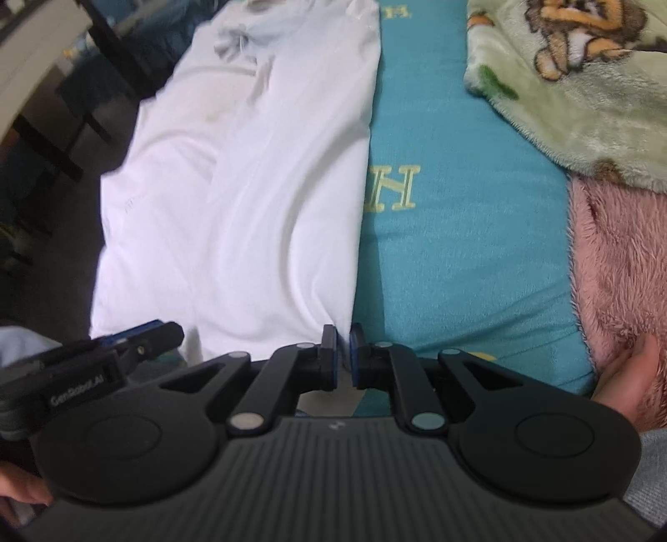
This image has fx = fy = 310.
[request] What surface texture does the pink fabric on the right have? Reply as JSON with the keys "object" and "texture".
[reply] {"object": "pink fabric", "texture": "shaggy and fluffy"}
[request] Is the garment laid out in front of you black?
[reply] No, the garment is white.
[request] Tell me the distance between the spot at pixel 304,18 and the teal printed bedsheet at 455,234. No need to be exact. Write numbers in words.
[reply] Three hundred ninety millimetres
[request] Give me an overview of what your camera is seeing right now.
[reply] I see a white garment laid out on a bed with a printed sheet, with soft, fuzzy fabrics on the right side. A black gripper is in the foreground, close to the near end of the garment, and parts of a person's hand or foot show near the edges. The upper left shows a dark floor and some furniture beyond the bed.
